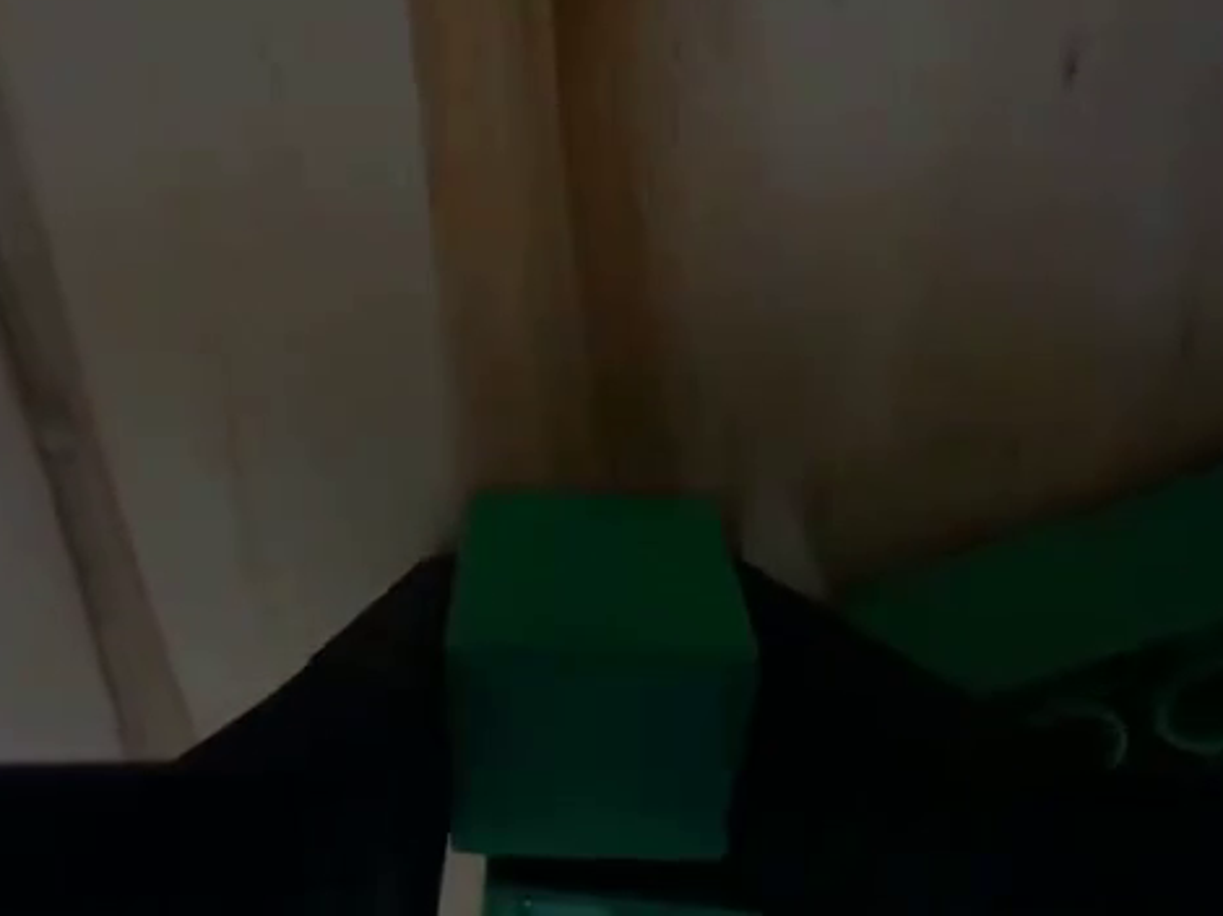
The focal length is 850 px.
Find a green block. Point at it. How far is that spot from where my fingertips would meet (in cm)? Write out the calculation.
Where the fingertips would meet: pixel (596, 604), depth ~ 11.0 cm
Green block: pixel (602, 641), depth ~ 8.0 cm
Forward = object depth - fingertip depth = 8.0 - 11.0 = -3.0 cm
Right of the fingertips ~ -0.2 cm
Down from the fingertips ~ -0.2 cm
Straight-line distance = sqrt(forward**2 + right**2 + down**2) = sqrt((-3.0)**2 + (-0.2)**2 + (-0.2)**2) = 3.0 cm
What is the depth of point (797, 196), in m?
0.09
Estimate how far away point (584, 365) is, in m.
0.10
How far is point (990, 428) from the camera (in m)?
0.10
